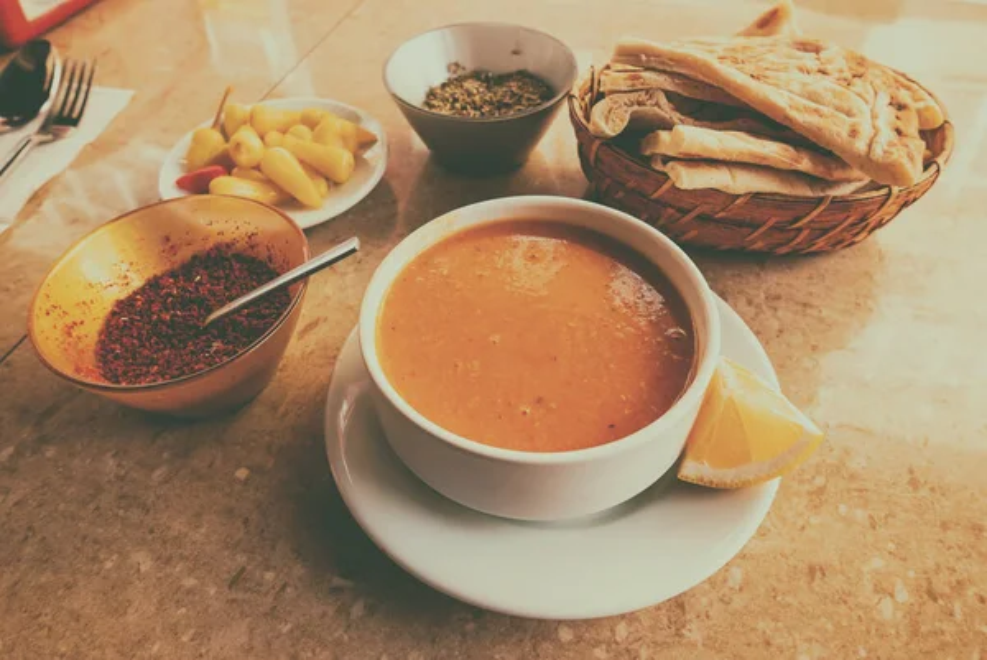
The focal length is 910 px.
1. Not the length, the width: how wide is the white saucer at (x=540, y=552)?
a: 142 millimeters
b: 72 millimeters
a
2. Whats the length of the pita bread at (x=805, y=96)
a: 320 millimeters
b: 150 millimeters
b
3. Would a 300 millimeters slot accommodate the white soup bowl at (x=543, y=469) widthwise?
a: No
b: Yes
b
4. What's the depth to the wicker bread basket at (x=741, y=211)?
a: 416 millimeters
b: 240 millimeters
a
